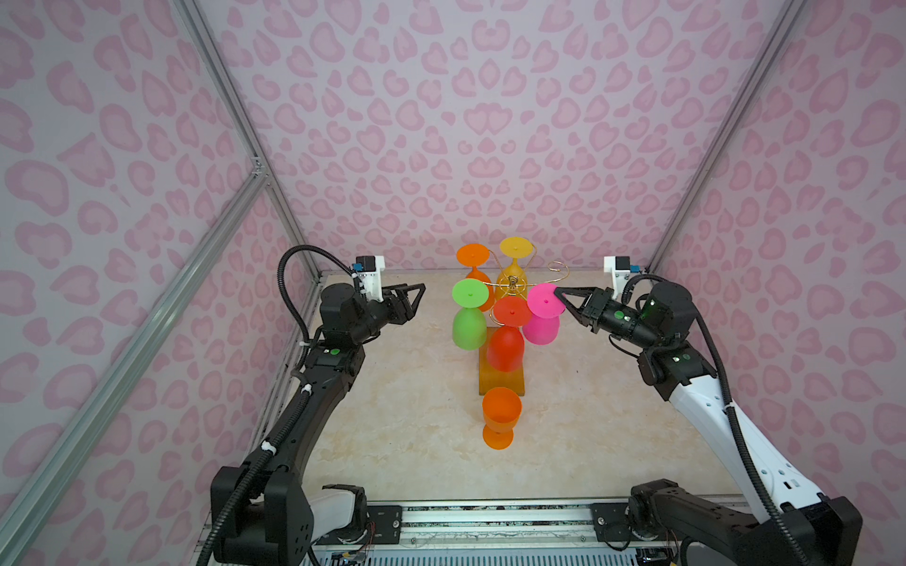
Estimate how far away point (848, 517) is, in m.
0.382
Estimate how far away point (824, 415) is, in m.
0.685
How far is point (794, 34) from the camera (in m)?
0.721
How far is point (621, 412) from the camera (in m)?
0.908
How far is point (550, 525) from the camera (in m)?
0.759
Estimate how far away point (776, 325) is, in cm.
79.2
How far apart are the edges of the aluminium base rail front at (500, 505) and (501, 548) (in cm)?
7.6
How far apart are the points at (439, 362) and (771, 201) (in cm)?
88.5
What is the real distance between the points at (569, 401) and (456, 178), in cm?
68.6
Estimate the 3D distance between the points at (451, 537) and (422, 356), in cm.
44.7
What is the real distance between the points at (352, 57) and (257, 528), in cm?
88.9
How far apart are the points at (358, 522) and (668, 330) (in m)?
0.647
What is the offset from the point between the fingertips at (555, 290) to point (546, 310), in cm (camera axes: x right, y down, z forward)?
-2.2, 3.8, -1.7
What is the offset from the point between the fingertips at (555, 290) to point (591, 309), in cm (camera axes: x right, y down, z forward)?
4.1, 3.6, -8.0
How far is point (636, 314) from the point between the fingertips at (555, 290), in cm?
15.0
